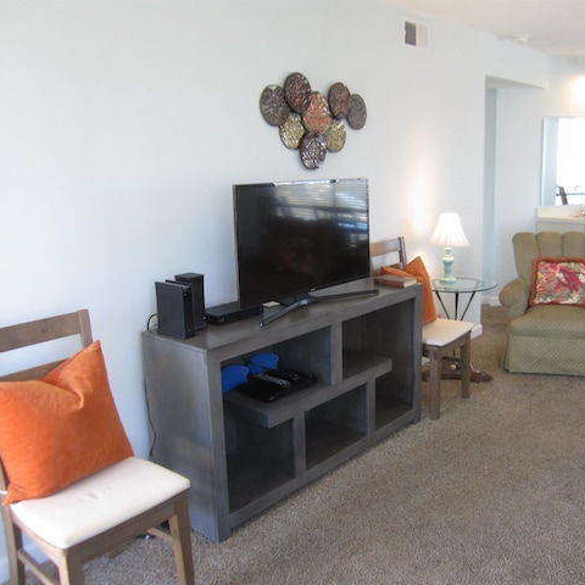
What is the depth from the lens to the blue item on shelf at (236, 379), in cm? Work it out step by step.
Edges: (230, 364), (230, 390)
Physical size across the view ≈ 11.8 cm
Size in the image = 390 - 364 = 26 px
Focal length ≈ 610 px
Distance = focal length · physical size / size in the image = 610 · 11.8 / 26 = 276.8 cm
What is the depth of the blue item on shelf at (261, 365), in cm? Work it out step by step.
Edges: (247, 365), (279, 359)
Physical size across the view ≈ 15.8 cm
Size in the image = √((279 - 247)² + (365 - 359)²) = 33 px
Distance = focal length · physical size / size in the image = 610 · 15.8 / 33 = 292.1 cm
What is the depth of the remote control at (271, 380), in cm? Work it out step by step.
Edges: (256, 374), (291, 385)
Physical size across the view ≈ 16.3 cm
Size in the image = √((291 - 256)² + (385 - 374)²) = 37 px
Distance = focal length · physical size / size in the image = 610 · 16.3 / 37 = 268.7 cm
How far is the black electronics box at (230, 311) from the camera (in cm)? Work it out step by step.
Edges: (205, 319), (262, 305)
Physical size across the view ≈ 25.3 cm
Size in the image = √((262 - 205)² + (319 - 305)²) = 59 px
Distance = focal length · physical size / size in the image = 610 · 25.3 / 59 = 261.6 cm
